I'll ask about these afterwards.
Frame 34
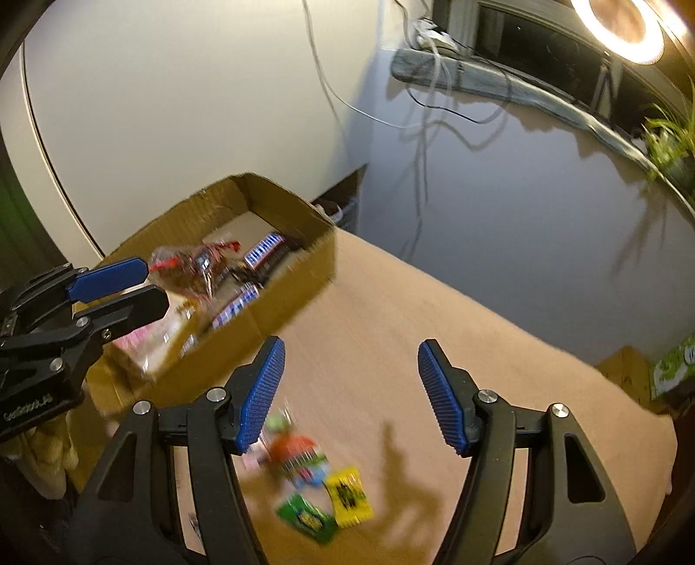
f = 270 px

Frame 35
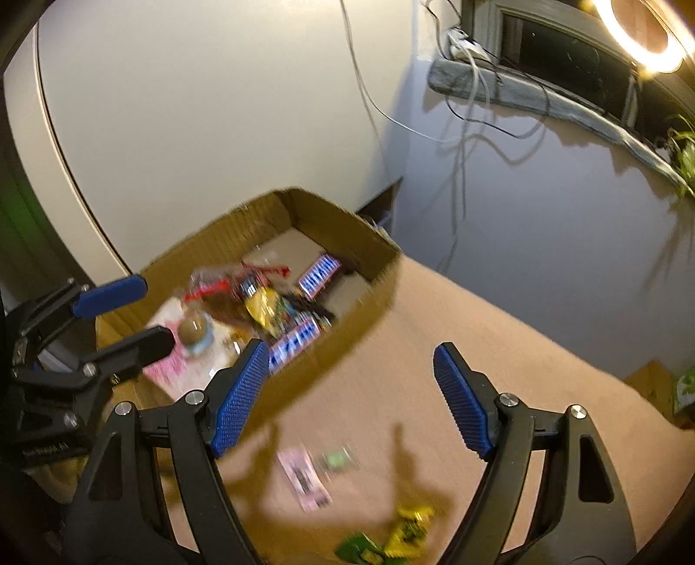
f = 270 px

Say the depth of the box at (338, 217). The depth is 25.5 cm.
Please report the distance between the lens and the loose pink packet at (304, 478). About 14.7 cm from the camera.
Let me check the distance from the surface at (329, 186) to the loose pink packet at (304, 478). approx 43.3 cm
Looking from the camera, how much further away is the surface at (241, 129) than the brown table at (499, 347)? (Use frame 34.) Roughly 10.7 cm farther from the camera.
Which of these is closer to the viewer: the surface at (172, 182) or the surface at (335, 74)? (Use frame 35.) That's the surface at (172, 182).
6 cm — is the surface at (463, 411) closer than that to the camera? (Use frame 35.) nope
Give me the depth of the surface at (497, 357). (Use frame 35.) Maybe 20.4 cm.
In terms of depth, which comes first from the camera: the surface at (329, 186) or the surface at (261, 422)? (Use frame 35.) That would be the surface at (261, 422).
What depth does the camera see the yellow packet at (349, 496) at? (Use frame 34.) Approximately 13.9 cm.
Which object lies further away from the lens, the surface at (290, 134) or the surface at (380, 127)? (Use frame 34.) It's the surface at (380, 127).
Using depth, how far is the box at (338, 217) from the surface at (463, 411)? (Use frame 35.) It comes to 21.0 cm.
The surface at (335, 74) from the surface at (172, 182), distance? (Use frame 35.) Around 28.0 cm.
